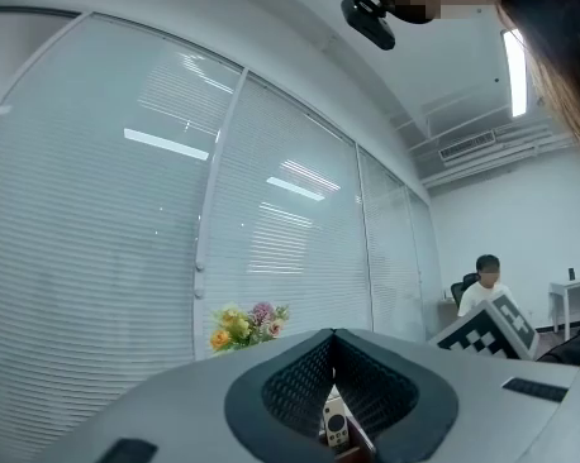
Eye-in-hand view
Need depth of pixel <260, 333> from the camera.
0.53 m
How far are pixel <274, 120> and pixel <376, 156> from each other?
1.21 m
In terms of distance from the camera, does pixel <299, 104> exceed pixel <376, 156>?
Nope
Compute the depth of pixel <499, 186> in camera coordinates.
1.85 m
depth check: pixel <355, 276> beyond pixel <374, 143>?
Nope
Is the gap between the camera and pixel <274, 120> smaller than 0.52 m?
Nope
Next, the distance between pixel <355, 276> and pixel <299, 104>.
1.27 m
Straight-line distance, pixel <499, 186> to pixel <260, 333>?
3.69 m
